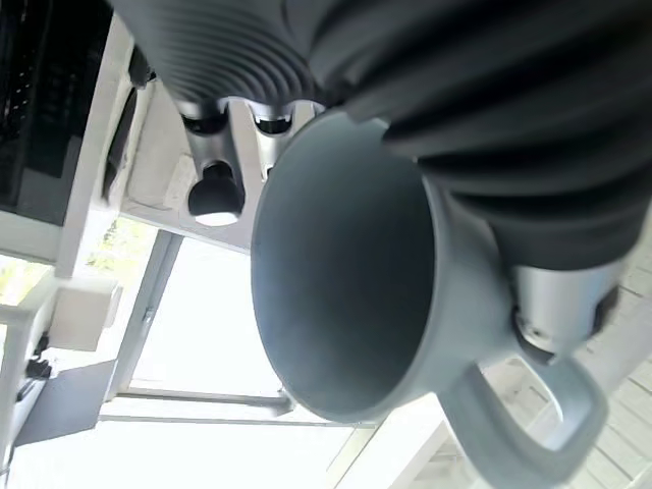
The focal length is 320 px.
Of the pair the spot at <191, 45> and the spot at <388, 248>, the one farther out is the spot at <388, 248>.
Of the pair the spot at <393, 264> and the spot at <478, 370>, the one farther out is the spot at <393, 264>.
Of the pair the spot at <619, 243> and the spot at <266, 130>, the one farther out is the spot at <266, 130>.
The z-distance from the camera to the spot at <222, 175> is 125mm.
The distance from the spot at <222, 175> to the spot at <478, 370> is 112mm.
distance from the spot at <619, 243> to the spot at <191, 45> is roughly 101mm
